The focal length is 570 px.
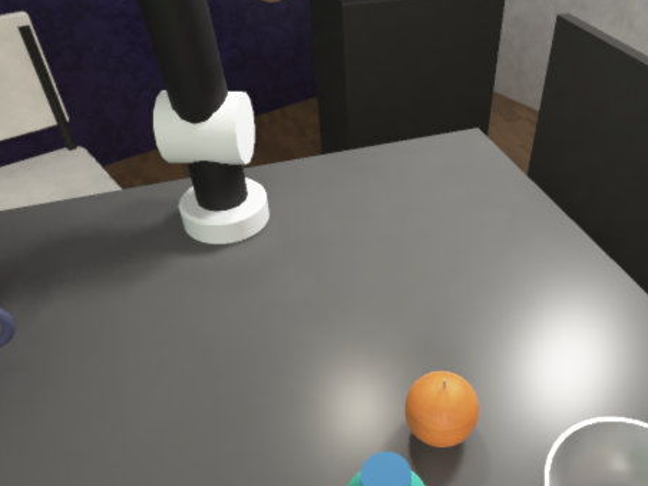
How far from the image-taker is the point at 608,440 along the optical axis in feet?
1.371

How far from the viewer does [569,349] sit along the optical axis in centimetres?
52.8

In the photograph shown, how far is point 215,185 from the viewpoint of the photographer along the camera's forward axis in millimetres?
665

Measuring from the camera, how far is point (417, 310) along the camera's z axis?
586 mm

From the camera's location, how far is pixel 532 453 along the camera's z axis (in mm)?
447

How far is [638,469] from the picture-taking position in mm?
411

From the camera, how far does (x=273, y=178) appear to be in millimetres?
801

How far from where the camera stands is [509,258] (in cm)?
63.7
